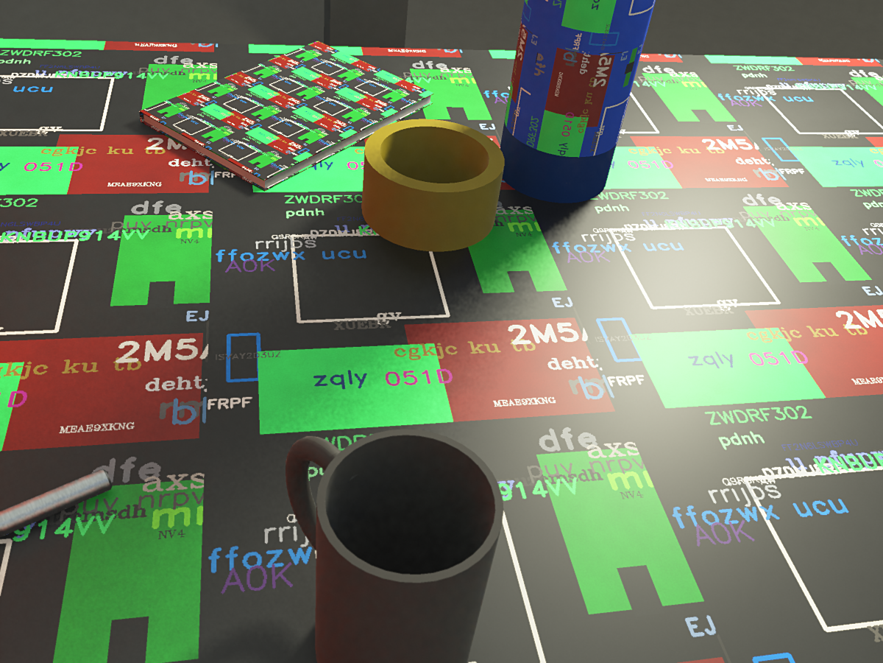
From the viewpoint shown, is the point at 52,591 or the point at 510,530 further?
the point at 510,530

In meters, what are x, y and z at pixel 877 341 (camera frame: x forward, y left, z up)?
(0.567, -0.288, -0.007)

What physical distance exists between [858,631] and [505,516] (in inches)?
6.81

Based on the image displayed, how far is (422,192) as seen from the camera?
0.56 m

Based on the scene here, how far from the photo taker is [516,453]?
46.3 centimetres

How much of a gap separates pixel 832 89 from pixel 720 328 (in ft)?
1.44

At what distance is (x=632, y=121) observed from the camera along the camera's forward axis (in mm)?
765

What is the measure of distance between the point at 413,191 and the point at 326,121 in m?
0.17

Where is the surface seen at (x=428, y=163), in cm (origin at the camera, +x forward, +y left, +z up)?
(64.2, 1.0, 12.6)

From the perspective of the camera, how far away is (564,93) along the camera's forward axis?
1.952 ft

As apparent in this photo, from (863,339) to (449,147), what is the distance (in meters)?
0.31

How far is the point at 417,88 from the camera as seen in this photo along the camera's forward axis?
2.456 feet

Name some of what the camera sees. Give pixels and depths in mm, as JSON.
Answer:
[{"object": "mug", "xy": [400, 530], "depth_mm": 371}]

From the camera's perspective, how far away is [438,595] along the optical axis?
0.29 meters

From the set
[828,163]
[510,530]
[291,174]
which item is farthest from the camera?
[828,163]

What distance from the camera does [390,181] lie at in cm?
56.4

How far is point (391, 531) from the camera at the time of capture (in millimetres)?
371

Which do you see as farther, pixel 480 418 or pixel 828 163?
pixel 828 163
